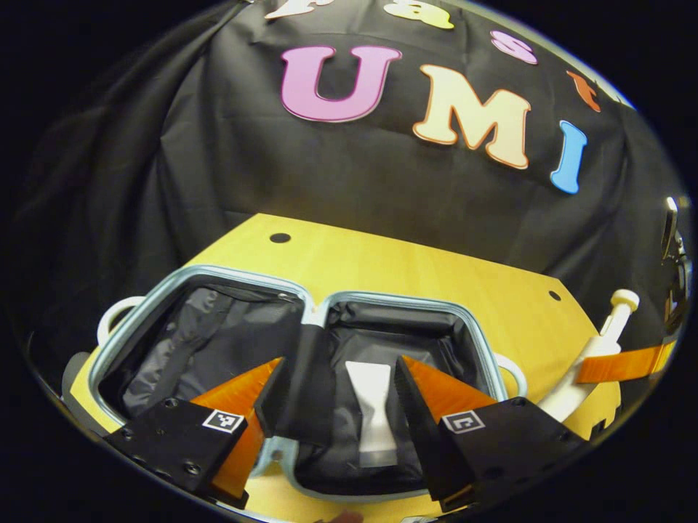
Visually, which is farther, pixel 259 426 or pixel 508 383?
pixel 508 383

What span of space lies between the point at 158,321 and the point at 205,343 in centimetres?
8.3

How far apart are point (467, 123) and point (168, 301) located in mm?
779

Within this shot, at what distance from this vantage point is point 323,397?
207 millimetres

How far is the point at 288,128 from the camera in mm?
530

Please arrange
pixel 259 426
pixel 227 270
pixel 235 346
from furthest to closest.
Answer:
1. pixel 227 270
2. pixel 235 346
3. pixel 259 426

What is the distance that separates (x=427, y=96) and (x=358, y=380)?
70.1cm

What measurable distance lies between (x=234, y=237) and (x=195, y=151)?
400 millimetres

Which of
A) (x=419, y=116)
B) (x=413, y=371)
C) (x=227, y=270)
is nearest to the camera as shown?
(x=413, y=371)

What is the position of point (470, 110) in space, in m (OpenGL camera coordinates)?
(0.325, 0.458, -0.431)

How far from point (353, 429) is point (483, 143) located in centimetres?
73.9

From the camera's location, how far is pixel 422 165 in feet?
1.826

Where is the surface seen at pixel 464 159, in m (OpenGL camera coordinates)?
(0.316, 0.317, -0.522)

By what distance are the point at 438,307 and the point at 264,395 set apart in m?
0.290

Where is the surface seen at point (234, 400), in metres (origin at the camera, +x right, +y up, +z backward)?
(-0.052, -0.071, -0.078)

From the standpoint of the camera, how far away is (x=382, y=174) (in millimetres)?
590

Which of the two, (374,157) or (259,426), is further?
(374,157)

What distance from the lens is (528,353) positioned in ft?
1.074

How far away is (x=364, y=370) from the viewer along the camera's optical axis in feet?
0.843

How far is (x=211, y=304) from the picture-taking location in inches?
11.93

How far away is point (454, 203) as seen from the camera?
24.03 inches

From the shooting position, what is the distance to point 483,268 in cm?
61.3

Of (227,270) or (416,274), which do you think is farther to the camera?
(416,274)
